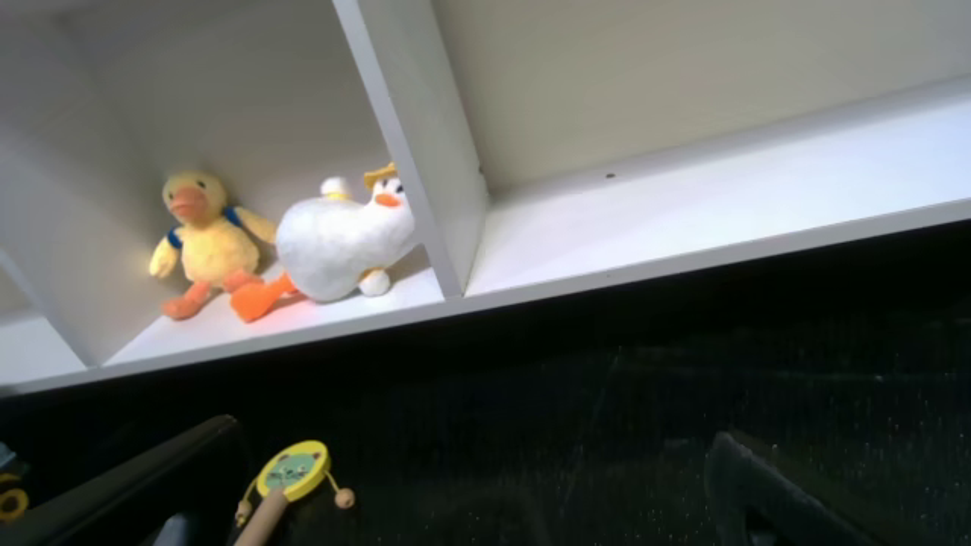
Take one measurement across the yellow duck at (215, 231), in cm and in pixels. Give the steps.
Physical size ≈ 11.1 cm
Edges: (202, 305), (223, 188)
Size in the image = √((223 − 202)² + (305 − 188)²) = 119 px
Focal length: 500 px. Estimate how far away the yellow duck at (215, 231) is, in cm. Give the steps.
Distance from the camera = focal length × physical size / size in the image = 500 × 11.1 / 119 = 46.6 cm
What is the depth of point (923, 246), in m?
0.363
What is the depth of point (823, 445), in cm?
25.5
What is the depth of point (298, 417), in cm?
40.8
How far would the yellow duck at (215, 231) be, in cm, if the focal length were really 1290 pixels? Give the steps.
Distance from the camera = focal length × physical size / size in the image = 1290 × 11.1 / 119 = 120.3 cm
